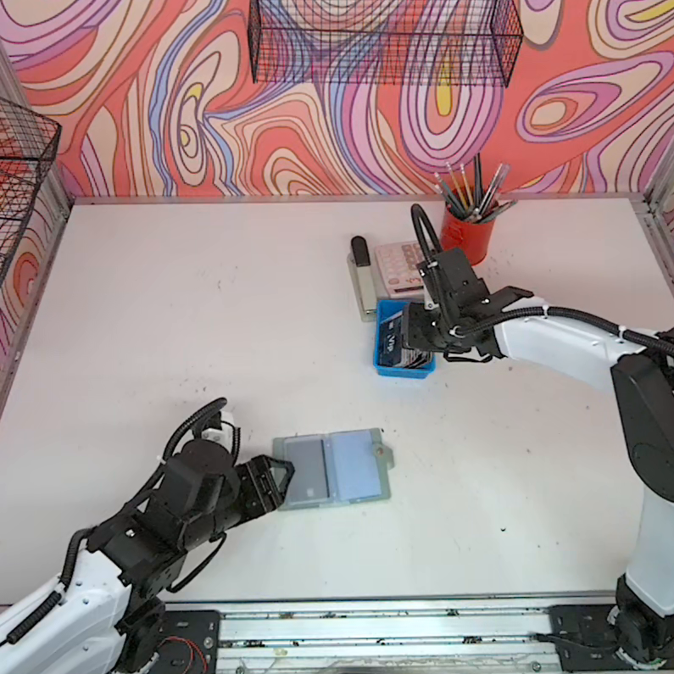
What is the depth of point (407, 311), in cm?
88.5
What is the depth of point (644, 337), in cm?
56.1
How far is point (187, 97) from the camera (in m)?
1.110
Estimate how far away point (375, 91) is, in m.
1.116
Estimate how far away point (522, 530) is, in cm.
83.9
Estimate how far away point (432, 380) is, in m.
0.979
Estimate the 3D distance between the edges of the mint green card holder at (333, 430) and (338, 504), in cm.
10.2
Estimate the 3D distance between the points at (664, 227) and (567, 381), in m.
0.486
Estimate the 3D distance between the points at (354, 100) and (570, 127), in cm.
41.1
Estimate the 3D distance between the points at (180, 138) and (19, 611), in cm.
84.2
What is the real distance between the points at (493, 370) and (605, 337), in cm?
43.3
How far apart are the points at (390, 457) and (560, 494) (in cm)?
24.1
